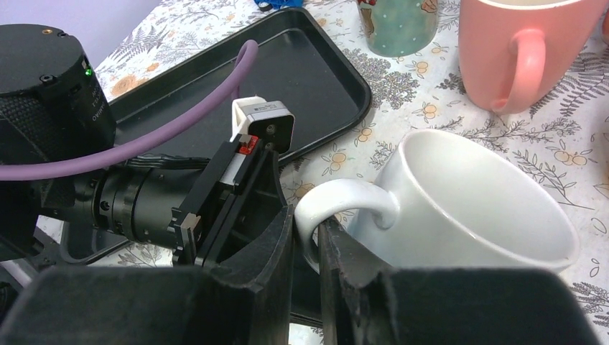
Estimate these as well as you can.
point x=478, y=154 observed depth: 169 millimeters.
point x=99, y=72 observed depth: 543 millimeters.
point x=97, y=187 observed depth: 179 millimeters.
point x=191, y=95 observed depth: 414 millimeters.
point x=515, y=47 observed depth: 189 millimeters.
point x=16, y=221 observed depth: 175 millimeters.
